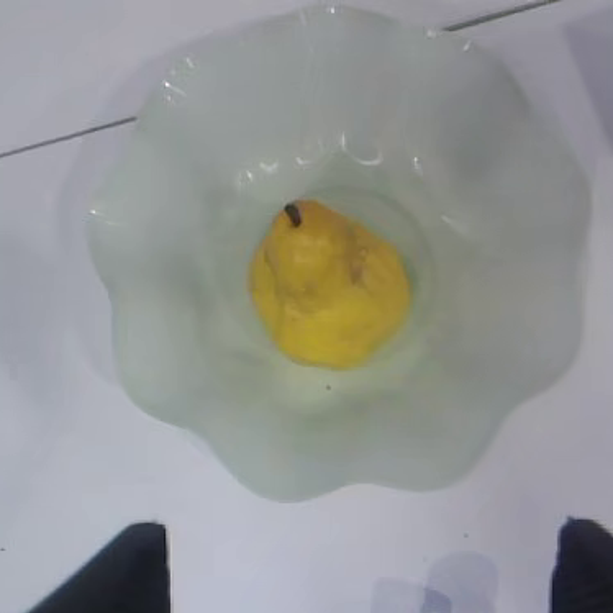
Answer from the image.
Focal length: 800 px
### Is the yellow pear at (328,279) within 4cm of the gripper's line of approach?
Yes

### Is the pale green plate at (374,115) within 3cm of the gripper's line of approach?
No

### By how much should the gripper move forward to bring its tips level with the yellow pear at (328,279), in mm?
215mm

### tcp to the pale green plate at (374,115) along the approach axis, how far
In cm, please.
30.6cm

